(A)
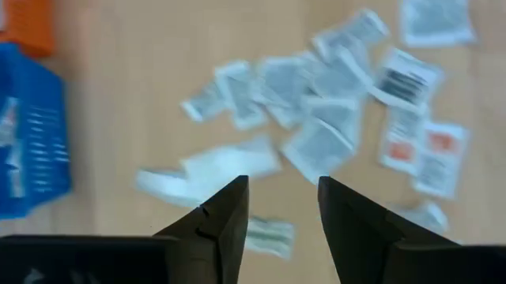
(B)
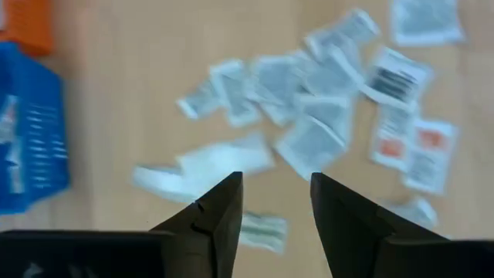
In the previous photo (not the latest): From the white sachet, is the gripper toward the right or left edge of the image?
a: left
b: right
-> a
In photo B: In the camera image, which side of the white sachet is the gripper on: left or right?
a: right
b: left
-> b
